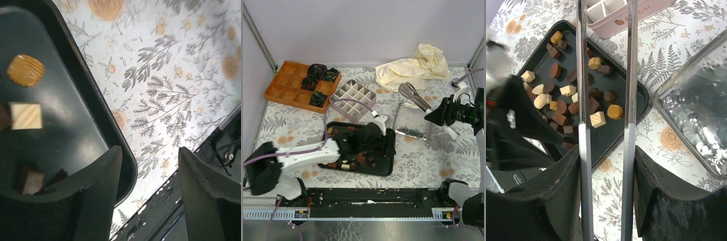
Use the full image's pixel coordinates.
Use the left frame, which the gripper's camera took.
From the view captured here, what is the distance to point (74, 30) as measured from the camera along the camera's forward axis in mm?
241

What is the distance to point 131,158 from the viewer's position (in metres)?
0.249

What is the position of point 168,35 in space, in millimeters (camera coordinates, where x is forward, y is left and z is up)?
(286, -65, 116)

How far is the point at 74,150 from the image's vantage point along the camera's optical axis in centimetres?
24.8

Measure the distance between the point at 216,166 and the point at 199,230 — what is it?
27.2 centimetres

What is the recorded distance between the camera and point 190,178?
10.9cm

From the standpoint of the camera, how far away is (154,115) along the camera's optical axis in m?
0.285

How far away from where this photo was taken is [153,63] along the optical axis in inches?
11.02

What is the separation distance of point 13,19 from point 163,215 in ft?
0.958

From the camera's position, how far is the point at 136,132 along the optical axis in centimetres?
27.7

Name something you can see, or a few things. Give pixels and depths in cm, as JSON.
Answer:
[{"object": "chocolate", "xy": [26, 70], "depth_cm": 20.9}]

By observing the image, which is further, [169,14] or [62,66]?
[169,14]

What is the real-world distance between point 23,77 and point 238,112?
1.053 ft

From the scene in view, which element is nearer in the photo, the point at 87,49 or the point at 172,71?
the point at 87,49

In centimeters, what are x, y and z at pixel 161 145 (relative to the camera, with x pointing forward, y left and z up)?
(29.3, -5.8, -3.5)

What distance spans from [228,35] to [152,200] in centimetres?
28.2

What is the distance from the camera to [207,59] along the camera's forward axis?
0.315 m

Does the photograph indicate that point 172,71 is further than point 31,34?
Yes
